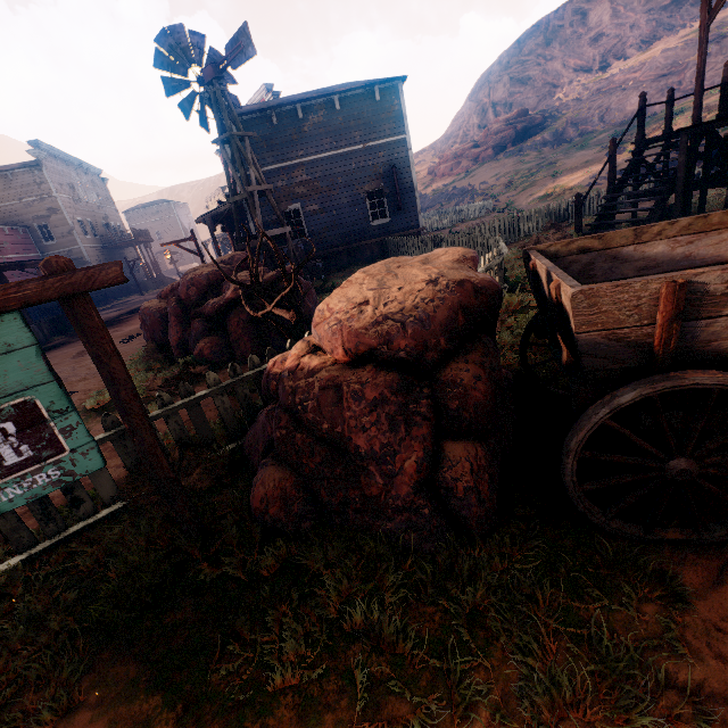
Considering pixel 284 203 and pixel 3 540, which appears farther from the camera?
pixel 284 203

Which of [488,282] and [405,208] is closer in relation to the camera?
[488,282]

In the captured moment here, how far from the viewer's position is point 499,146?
155 feet

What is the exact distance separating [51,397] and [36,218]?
3788 cm

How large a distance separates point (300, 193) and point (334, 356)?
16248mm

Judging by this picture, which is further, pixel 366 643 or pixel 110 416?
pixel 110 416

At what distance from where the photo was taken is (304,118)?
1579 cm

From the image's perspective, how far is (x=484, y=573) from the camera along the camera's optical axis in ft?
7.30

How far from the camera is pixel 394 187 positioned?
1714cm

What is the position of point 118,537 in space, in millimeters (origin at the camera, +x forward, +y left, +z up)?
(3193, 2151, -1522)

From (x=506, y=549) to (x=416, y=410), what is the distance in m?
1.08

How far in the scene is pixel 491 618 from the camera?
1.92 meters

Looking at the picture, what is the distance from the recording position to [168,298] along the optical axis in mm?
8930

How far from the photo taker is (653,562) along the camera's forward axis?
201cm

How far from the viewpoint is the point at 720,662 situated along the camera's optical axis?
1662mm

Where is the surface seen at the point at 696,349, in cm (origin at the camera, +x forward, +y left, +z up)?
(188, -172, 7)

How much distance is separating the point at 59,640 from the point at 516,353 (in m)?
5.33

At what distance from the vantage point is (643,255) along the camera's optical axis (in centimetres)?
304

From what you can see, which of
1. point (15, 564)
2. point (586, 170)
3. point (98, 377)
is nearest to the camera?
point (15, 564)

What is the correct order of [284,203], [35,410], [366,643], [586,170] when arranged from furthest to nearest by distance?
1. [586,170]
2. [284,203]
3. [35,410]
4. [366,643]

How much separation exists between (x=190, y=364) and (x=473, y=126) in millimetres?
68713

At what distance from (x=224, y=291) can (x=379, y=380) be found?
6313mm

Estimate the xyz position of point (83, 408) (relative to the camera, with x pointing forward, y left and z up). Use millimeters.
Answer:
(7066, 5443, -872)
